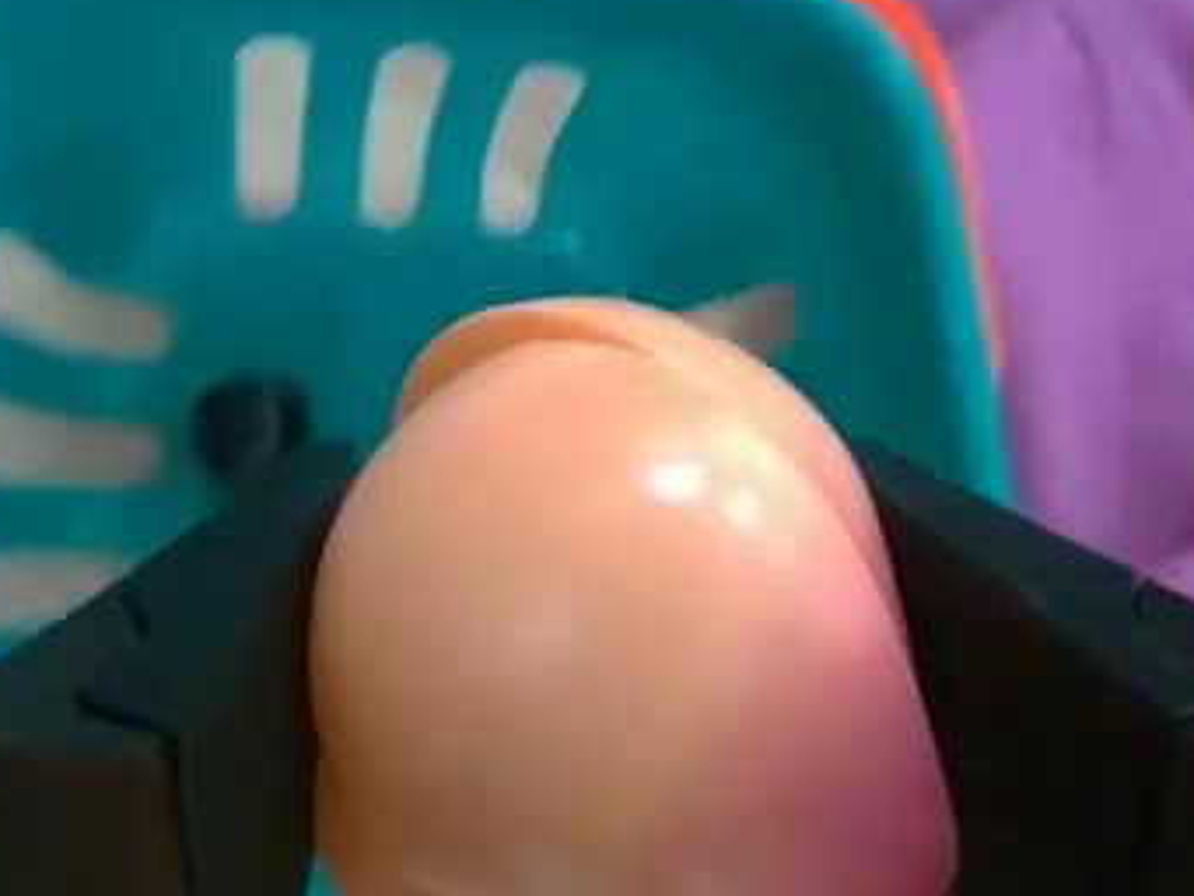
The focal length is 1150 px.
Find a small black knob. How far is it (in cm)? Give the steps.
Pixel: (253, 421)
Endpoints: (198, 446), (298, 395)
Span in pixels = sqrt((298 - 198)**2 + (446 - 395)**2) = 112 px
Physical span ~ 2.2 cm
Distance from the camera = focal length * physical span / span in pixels = 1150 * 2.2 / 112 = 22.6 cm
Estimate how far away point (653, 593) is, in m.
0.076
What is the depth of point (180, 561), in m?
0.077
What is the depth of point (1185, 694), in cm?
6.2
